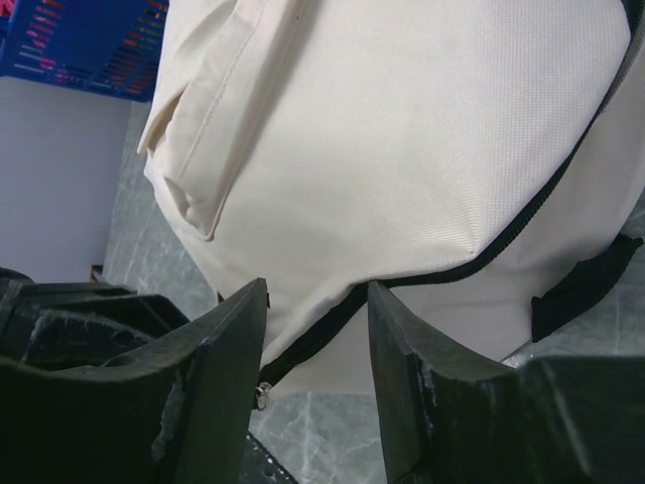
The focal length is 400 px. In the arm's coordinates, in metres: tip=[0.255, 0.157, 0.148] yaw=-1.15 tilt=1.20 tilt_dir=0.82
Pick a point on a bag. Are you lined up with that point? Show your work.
Bag: at (444, 151)
Where the gripper would land, going straight down: (385, 291)
Error right in the picture ≈ 0.036 m
Error up in the picture ≈ 0.054 m
Picture right, in the arm's axes = (cos(yaw), sin(yaw)) = (cos(-1.15), sin(-1.15)) = (0.408, -0.913)
Picture up, in the arm's axes = (-sin(yaw), cos(yaw)) = (0.913, 0.408)
Move = error right × picture right + error up × picture up = 0.036 × (0.408, -0.913) + 0.054 × (0.913, 0.408) = (0.064, -0.011) m
Target = tip + move = (0.255, 0.157) + (0.064, -0.011) = (0.319, 0.146) m
Distance to move = √(0.064² + (-0.011)²) = 0.065 m
Lined up (within 0.02 m)? 0.065 ≥ 0.02, so no
